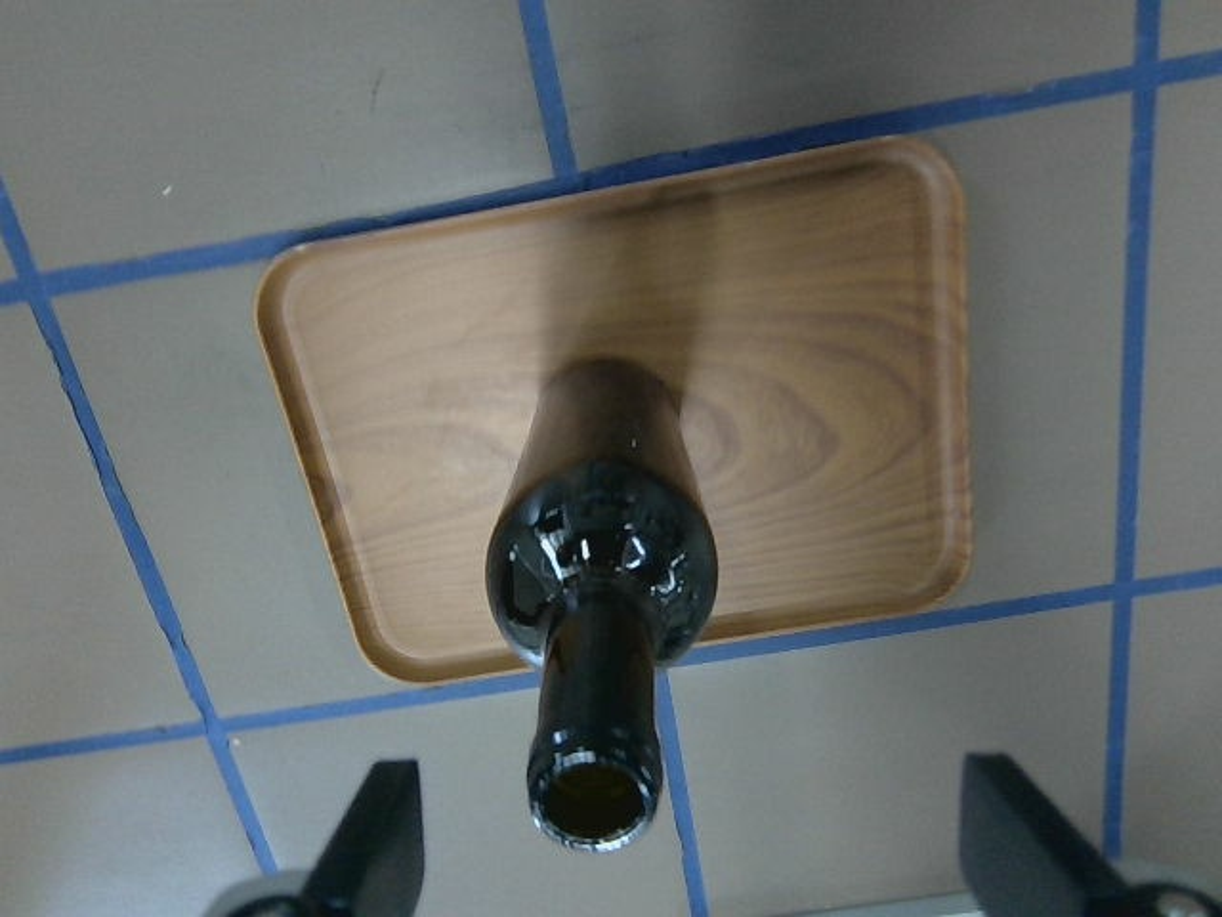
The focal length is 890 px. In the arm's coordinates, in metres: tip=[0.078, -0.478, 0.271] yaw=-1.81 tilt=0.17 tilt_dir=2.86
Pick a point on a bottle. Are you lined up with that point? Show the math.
Bottle: at (600, 549)
Going straight down, the gripper lands at: (665, 583)
Gap right in the image ~ -0.017 m
Gap up in the image ~ 0.010 m
Image right, in the arm's axes = (cos(yaw), sin(yaw)) = (cos(-1.81), sin(-1.81)) = (-0.237, -0.972)
Image up, in the arm's axes = (-sin(yaw), cos(yaw)) = (0.972, -0.237)
Move = gap right * image right + gap up * image up = -0.017 * (-0.237, -0.972) + 0.010 * (0.972, -0.237) = (0.014, 0.014) m
Goal = tip + move = (0.078, -0.478) + (0.014, 0.014) = (0.092, -0.464) m
Length of the move = sqrt(0.014**2 + 0.014**2) = 0.01980 m
Lined up (within 0.02 m)? 0.01980 < 0.02, so yes
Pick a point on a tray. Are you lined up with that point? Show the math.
Tray: at (787, 287)
Going straight down, the gripper lands at: (665, 583)
Gap right in the image ~ 0.063 m
Gap up in the image ~ 0.062 m
Image right, in the arm's axes = (cos(yaw), sin(yaw)) = (cos(-1.81), sin(-1.81)) = (-0.237, -0.972)
Image up, in the arm's axes = (-sin(yaw), cos(yaw)) = (0.972, -0.237)
Move = gap right * image right + gap up * image up = 0.063 * (-0.237, -0.972) + 0.062 * (0.972, -0.237) = (0.045, -0.076) m
Goal = tip + move = (0.078, -0.478) + (0.045, -0.076) = (0.123, -0.554) m
Length of the move = sqrt(0.045**2 + (-0.076)**2) = 0.088 m
Lined up (within 0.02 m)? 0.088 >= 0.02, so no
